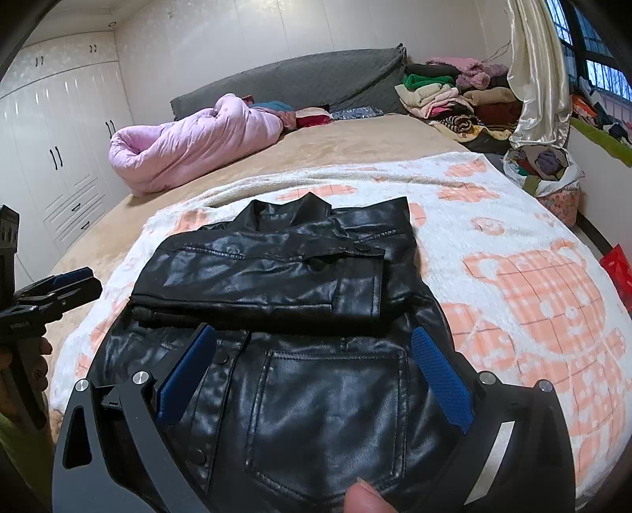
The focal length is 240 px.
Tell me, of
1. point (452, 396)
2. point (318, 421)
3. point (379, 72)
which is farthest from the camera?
point (379, 72)

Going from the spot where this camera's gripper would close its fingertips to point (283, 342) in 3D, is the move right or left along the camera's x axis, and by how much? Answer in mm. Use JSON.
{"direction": "left", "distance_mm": 33}

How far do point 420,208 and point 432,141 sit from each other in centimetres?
60.9

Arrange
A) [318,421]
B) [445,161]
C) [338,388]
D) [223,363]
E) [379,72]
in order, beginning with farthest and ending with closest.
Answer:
1. [379,72]
2. [445,161]
3. [223,363]
4. [338,388]
5. [318,421]

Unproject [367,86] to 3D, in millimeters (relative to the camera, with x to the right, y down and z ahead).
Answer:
(415, -1362, 1516)

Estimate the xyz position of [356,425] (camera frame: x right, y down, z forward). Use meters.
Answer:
(0.033, 0.132, 0.157)

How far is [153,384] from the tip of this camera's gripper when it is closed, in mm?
88

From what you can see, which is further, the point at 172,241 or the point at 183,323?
the point at 172,241

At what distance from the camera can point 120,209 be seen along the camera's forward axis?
1.014 meters

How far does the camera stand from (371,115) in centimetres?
150.4

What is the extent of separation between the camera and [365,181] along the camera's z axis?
542 mm

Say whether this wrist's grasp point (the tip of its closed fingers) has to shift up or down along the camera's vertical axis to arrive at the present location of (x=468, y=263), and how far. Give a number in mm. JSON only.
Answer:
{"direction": "up", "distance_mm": 31}

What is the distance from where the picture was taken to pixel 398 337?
218mm

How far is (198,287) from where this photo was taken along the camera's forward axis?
299mm

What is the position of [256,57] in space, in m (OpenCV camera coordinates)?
(-0.520, -1.811, 1.559)

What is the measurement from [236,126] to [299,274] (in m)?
0.976

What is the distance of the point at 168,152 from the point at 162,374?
3.611ft

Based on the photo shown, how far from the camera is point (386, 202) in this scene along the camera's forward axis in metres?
0.340

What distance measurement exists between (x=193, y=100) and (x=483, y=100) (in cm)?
235.8

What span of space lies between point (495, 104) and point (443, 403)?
1.821 m

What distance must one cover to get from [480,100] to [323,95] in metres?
1.191

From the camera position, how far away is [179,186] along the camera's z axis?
974 mm

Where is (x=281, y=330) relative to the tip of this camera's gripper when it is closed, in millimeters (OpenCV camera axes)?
(-36, 41, 125)

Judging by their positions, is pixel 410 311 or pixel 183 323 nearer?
pixel 410 311

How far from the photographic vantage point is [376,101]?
157.0 centimetres

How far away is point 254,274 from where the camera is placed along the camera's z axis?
0.303m

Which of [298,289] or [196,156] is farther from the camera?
[196,156]
